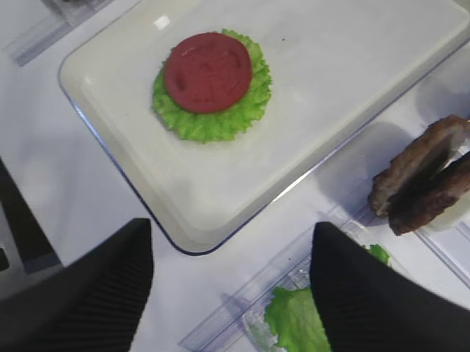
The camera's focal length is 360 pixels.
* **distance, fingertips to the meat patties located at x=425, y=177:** 19 centimetres.
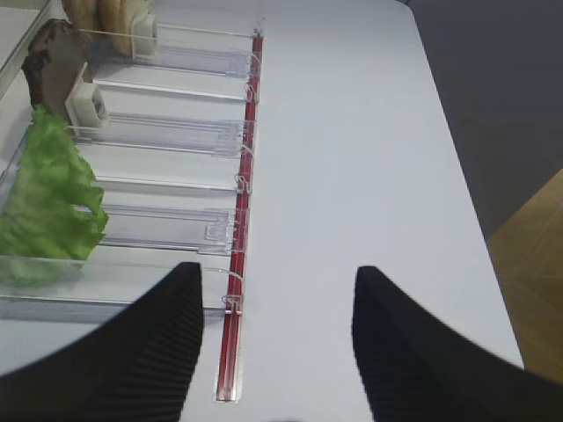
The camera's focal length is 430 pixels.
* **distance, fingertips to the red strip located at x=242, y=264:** 20 centimetres.
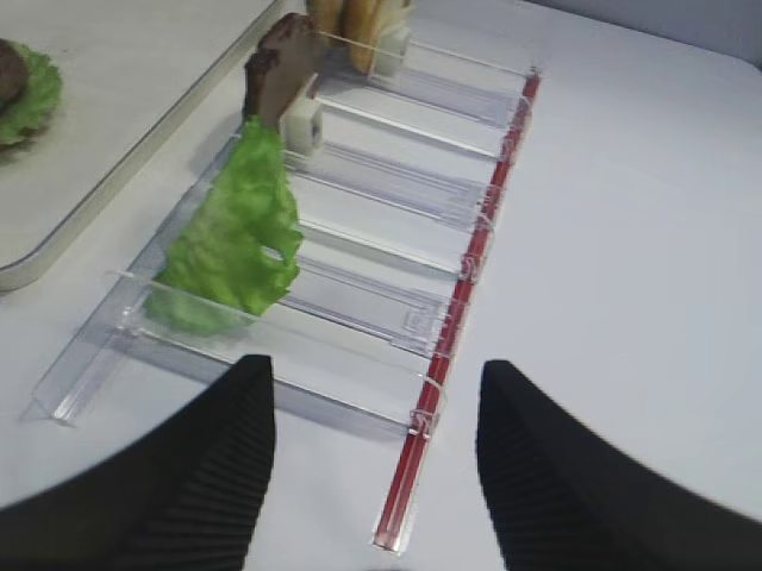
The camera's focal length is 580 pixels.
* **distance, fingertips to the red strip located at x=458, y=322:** 22 centimetres.
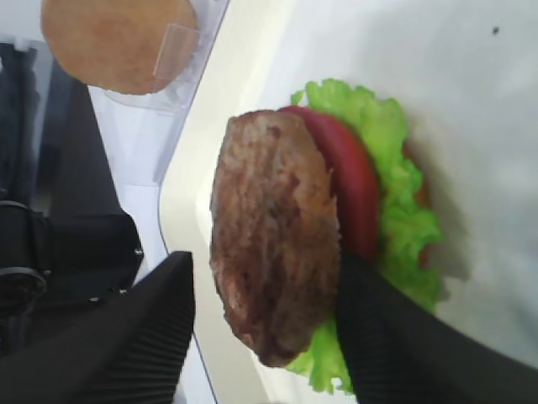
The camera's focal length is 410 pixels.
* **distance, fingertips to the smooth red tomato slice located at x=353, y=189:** 4 centimetres.
